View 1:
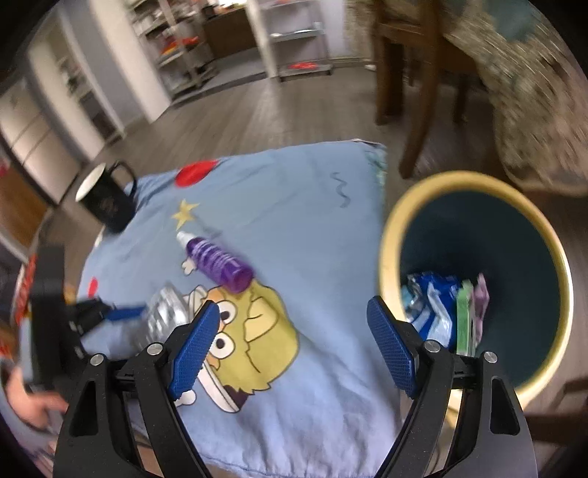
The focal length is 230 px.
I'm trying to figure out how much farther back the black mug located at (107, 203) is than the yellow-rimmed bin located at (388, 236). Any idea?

9.7 cm.

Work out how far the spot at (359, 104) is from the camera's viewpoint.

82.3 cm.

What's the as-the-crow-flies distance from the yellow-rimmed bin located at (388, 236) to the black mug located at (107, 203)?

41.8 cm.

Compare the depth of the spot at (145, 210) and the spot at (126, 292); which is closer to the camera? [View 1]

The spot at (126, 292).

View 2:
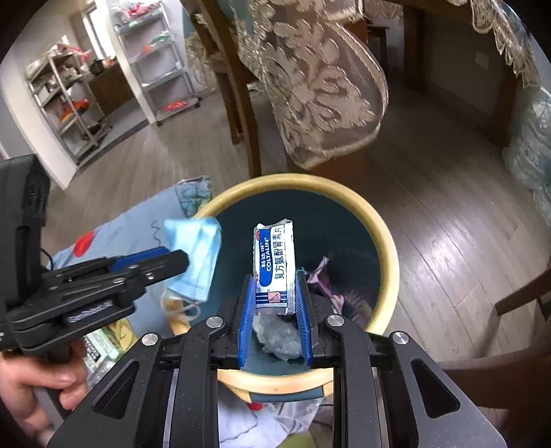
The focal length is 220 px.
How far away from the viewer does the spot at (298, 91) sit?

17.6 cm.

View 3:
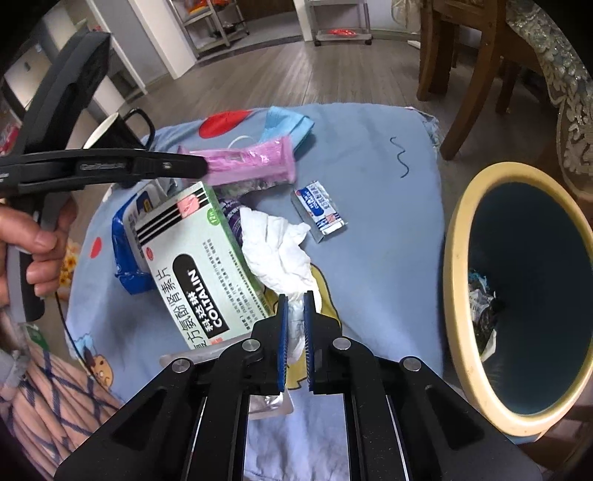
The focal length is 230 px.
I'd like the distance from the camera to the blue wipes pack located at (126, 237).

20.1 cm.

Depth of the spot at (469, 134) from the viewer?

48.7 cm.

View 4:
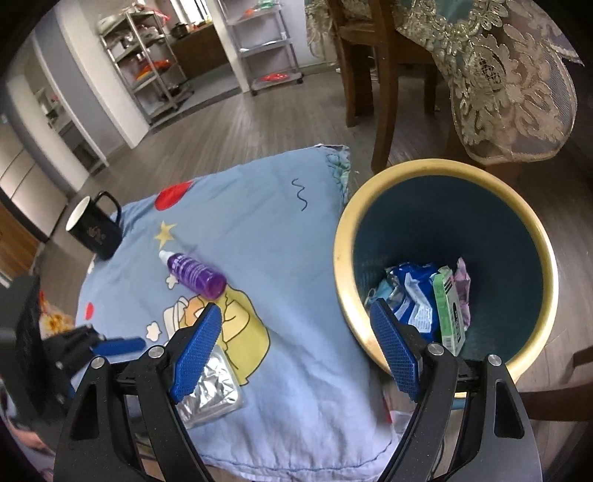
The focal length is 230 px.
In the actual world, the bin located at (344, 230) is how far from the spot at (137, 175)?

138.7 cm.

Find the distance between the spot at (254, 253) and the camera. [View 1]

24.0 cm.

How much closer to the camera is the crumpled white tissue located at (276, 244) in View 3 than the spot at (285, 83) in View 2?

2.4 cm.

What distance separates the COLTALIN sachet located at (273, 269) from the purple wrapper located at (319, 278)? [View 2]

24.8 cm.

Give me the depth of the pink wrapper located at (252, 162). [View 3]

18.3 cm.

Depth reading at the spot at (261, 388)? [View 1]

16.8 cm.

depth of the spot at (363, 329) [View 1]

17.3 cm.

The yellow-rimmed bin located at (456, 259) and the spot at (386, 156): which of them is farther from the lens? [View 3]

The spot at (386, 156).

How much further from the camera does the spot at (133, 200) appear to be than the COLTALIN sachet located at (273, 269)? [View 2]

67.3 cm.

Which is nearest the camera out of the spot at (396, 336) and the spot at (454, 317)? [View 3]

The spot at (454, 317).

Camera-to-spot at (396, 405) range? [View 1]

13.8 cm.

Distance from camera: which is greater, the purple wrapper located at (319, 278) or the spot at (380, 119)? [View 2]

The purple wrapper located at (319, 278).

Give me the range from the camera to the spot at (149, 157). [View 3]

11.2 cm.

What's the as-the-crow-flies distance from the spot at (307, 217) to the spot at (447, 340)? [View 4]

25.5 cm.

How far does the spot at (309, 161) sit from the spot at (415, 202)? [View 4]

16.0 cm.

